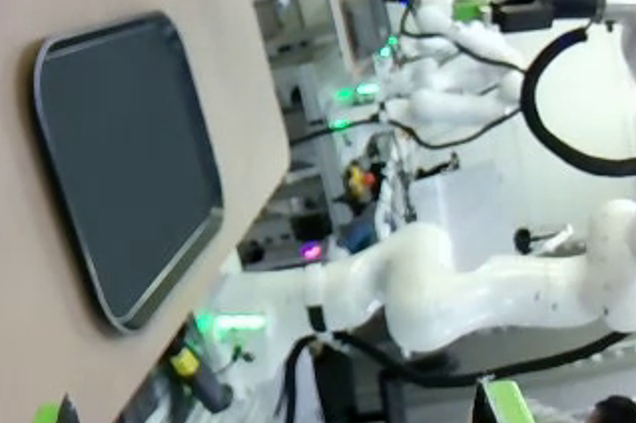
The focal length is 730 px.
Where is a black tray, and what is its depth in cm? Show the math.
Pixel: (130, 158)
Endpoints: (94, 30), (168, 294)
Size in pixels = √((168 − 94)² + (294 − 30)²) = 274 px
Actual size ≈ 26.1 cm
Distance from the camera = focal length × actual size / size in pixels = 730 × 26.1 / 274 = 69.5 cm
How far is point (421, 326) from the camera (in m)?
1.03
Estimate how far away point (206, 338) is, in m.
1.07
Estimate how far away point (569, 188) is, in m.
4.59
